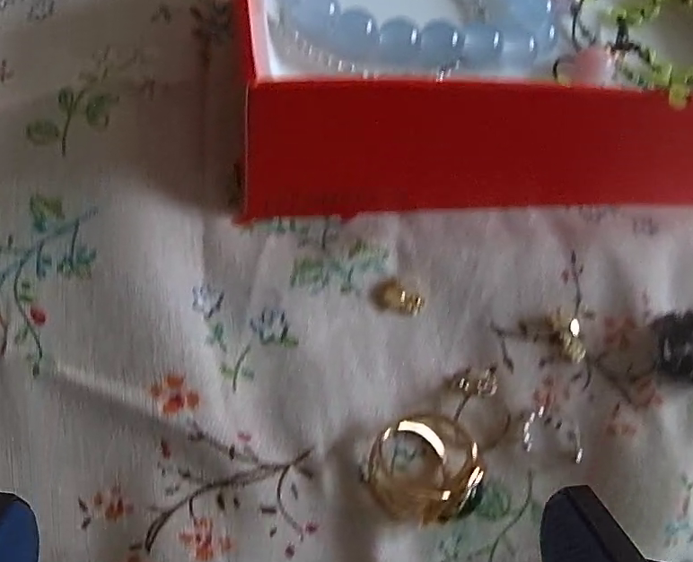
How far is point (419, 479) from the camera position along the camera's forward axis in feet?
0.523

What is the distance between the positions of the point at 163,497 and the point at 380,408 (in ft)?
0.192

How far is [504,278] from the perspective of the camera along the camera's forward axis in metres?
0.184

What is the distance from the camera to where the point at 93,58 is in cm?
18.8

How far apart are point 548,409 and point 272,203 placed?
0.094 metres

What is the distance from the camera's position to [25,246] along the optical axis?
16.1cm

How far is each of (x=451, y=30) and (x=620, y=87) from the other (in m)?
0.047

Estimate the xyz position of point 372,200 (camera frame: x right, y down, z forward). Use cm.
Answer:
(0.7, -2.2, 18.0)

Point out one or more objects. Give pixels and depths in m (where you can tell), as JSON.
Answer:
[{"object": "small gold stud", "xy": [399, 298], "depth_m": 0.177}, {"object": "blue bead bracelet", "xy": [415, 3]}, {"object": "green bracelet", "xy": [680, 43]}, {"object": "red box", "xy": [481, 145], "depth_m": 0.161}]

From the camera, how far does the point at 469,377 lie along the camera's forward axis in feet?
0.565

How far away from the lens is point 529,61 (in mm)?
170

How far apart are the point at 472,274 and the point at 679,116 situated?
74 millimetres

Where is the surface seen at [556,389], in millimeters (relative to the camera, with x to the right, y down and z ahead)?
(59, 30, 175)

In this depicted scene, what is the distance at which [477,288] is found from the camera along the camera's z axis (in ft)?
0.596

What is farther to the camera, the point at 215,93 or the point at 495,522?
the point at 215,93

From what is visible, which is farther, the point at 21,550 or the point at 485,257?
the point at 485,257

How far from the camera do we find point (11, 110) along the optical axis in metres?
0.176
